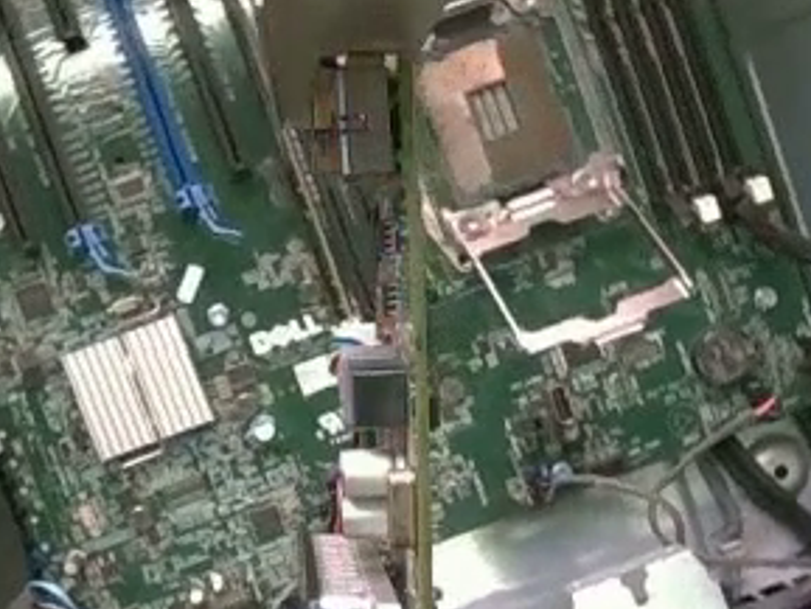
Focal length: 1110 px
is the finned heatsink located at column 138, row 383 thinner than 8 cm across yes
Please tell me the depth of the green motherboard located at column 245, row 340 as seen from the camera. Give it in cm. about 41 cm
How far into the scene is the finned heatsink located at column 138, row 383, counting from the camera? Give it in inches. about 16 in
